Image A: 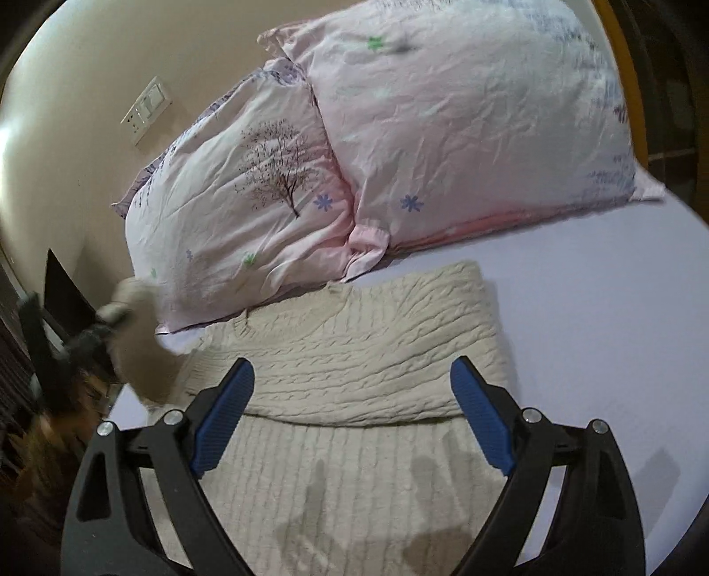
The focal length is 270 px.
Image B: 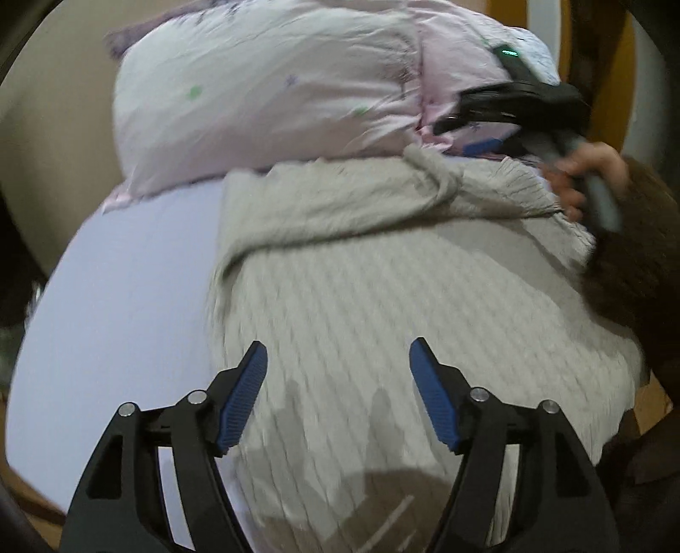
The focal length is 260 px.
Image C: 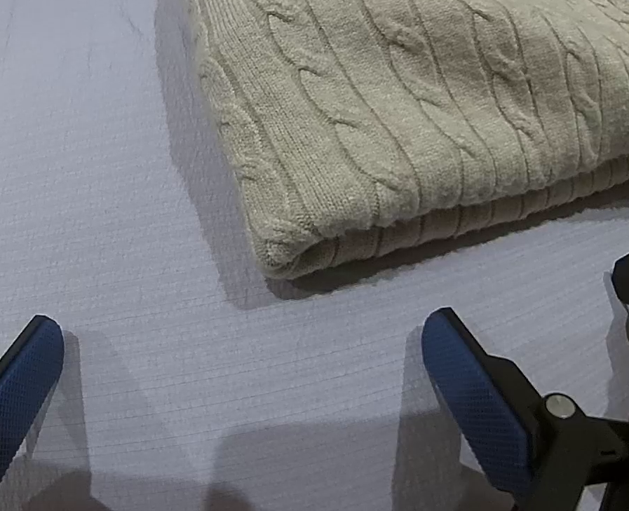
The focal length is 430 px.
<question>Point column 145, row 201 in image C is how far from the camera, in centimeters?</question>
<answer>About 13.6 cm.</answer>
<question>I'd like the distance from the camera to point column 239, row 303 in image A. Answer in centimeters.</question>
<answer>About 41.7 cm.</answer>
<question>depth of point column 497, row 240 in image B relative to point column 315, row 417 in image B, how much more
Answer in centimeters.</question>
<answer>About 11.1 cm.</answer>
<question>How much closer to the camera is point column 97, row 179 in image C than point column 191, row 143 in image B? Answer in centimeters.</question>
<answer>14.5 cm.</answer>
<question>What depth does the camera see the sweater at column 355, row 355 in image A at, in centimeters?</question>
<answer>About 25.6 cm.</answer>
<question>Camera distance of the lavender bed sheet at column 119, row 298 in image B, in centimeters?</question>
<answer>About 18.7 cm.</answer>
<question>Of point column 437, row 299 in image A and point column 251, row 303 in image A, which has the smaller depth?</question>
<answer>Point column 437, row 299 in image A.</answer>
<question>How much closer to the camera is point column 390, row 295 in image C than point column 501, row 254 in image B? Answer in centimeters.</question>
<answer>9.0 cm.</answer>
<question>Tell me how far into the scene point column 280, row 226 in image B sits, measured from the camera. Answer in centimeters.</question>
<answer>About 24.1 cm.</answer>
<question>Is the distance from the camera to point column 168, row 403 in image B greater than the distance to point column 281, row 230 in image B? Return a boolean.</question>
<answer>False</answer>
